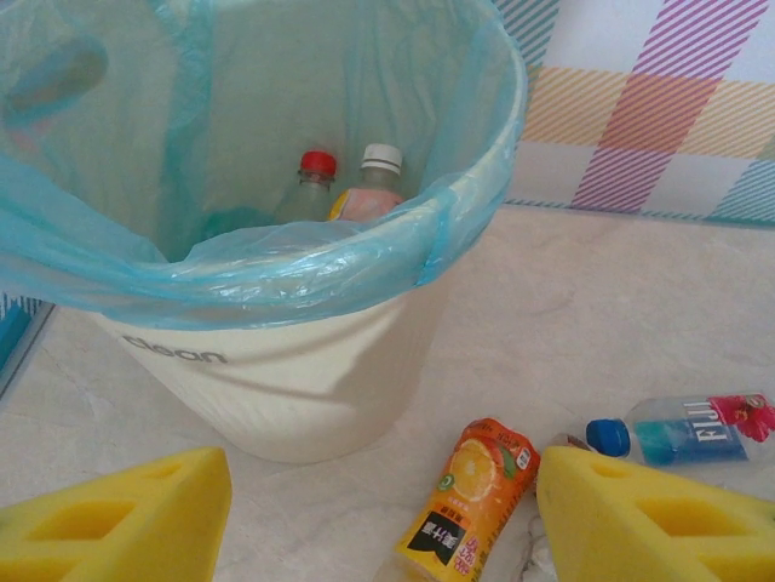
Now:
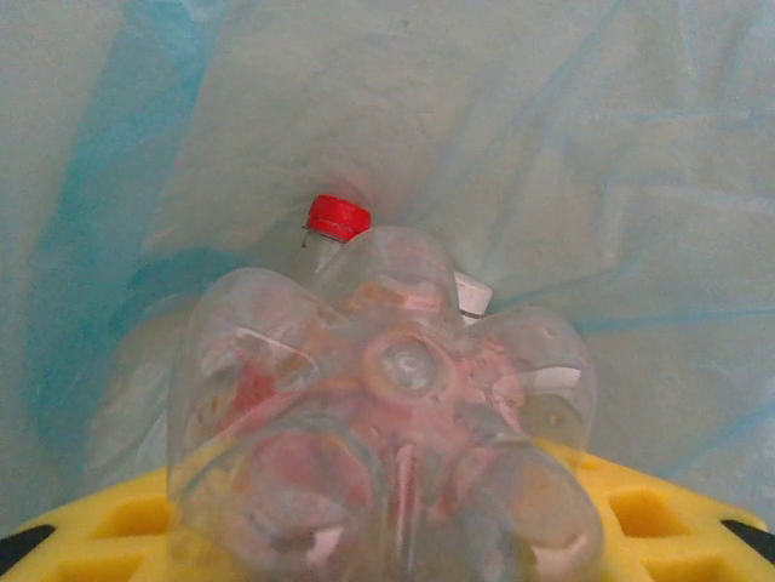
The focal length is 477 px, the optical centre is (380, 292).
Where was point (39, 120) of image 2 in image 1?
[152, 113]
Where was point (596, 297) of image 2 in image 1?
[434, 144]
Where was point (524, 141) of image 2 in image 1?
[374, 77]
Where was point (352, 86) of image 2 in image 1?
[286, 79]
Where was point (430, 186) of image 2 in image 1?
[351, 126]
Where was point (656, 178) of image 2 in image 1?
[423, 63]
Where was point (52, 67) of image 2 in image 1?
[154, 90]
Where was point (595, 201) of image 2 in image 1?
[414, 92]
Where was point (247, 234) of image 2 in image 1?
[273, 195]
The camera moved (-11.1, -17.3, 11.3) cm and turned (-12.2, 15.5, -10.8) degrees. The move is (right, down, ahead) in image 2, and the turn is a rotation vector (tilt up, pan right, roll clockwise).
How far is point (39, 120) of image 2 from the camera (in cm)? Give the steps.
In image 1: (152, 113)
Lens distortion: small
With the camera's turn undone = (152, 113) rotated by (12.2, -15.5, 10.8) degrees = (-19, -139)
Disparity in y = -139 - 120 = -259 px
Pixels from centre = -139 - 292 = -431 px
Depth = (focal length · move down - pixels from centre · move ahead) / disparity = (477 · (-17.3) - (-431) · 11.3) / (-259) = (-8252.1 - (-4870.3)) / (-259) = -3381.8 / (-259) = 13.1 cm
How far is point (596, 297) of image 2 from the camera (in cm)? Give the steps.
In image 1: (434, 144)
Lens distortion: small
With the camera's turn undone = (434, 144) rotated by (12.2, -15.5, 10.8) degrees = (343, 25)
Disparity in y = 25 - 297 = -272 px
Pixels from centre = 25 - 292 = -267 px
Depth = (focal length · move down - pixels from centre · move ahead) / disparity = (477 · (-17.3) - (-267) · 11.3) / (-272) = (-8252.1 - (-3017.1)) / (-272) = -5235 / (-272) = 19.2 cm
